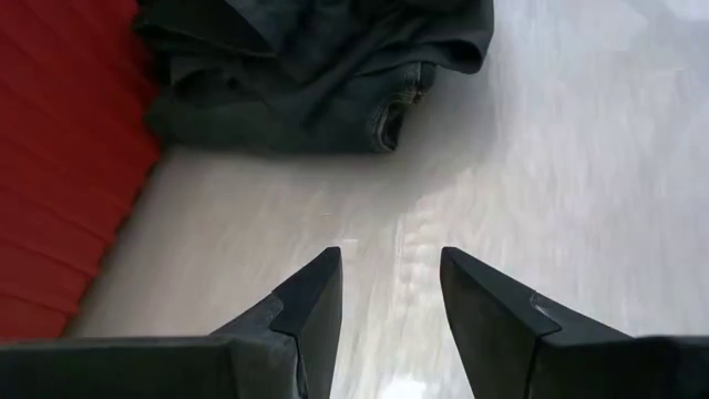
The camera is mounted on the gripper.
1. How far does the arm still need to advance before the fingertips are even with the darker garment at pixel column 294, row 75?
17.3cm.
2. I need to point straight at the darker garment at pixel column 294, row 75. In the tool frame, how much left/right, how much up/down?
Left: 5.6cm, up: 5.3cm.
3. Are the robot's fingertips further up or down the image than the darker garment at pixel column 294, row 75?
Down.
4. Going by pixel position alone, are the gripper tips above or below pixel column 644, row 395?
Above.
